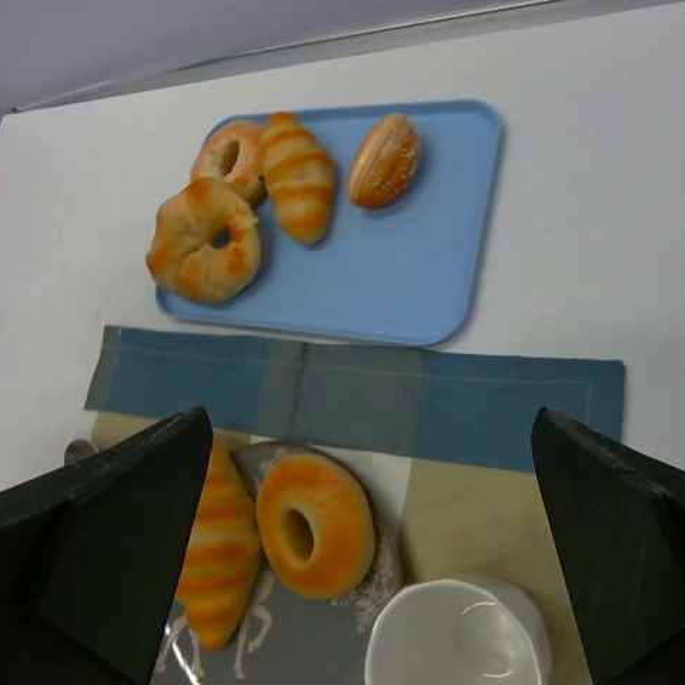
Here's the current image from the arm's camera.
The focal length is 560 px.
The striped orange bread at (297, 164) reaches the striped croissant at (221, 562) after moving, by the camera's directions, 0.040 meters left, 0.302 meters down and 0.095 meters back.
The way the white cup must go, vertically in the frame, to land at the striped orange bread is up.
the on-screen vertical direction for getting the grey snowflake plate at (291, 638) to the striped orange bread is up
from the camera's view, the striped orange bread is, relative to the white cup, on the left.
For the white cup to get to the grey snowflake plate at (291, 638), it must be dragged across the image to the left.
